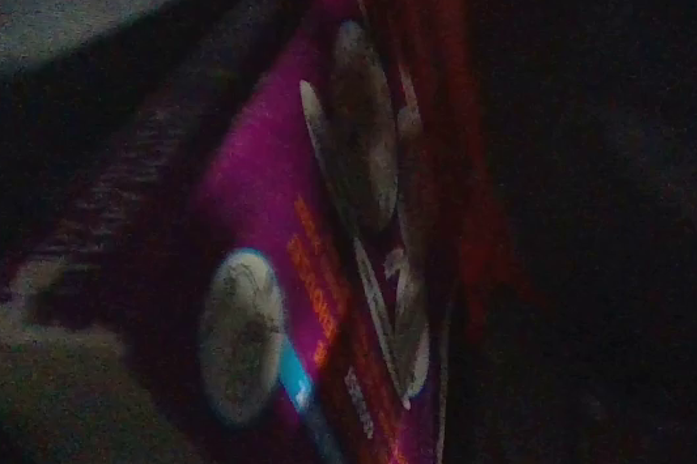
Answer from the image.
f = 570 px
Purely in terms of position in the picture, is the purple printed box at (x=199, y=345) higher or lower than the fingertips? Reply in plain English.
In the picture, the purple printed box at (x=199, y=345) appears lower than the fingertips.
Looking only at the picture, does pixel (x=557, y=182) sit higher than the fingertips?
Yes.
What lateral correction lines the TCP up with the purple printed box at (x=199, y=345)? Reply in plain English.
The arm's lateral step to align the jaws with the purple printed box at (x=199, y=345) is 0.6 inches to the left.
